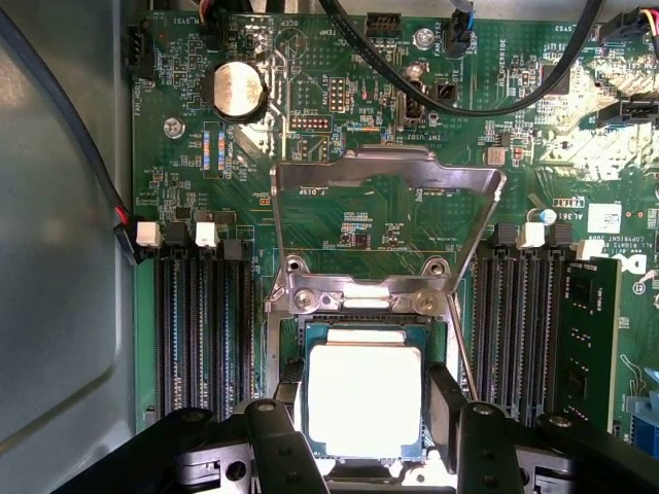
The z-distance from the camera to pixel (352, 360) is 15 cm.
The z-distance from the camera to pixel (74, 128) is 12 cm.
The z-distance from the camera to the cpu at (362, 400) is 15 cm.
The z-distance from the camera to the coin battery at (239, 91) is 15 cm.
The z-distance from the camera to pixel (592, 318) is 14 cm.
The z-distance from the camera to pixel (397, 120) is 15 cm.
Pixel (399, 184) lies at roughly 16 cm from the camera.
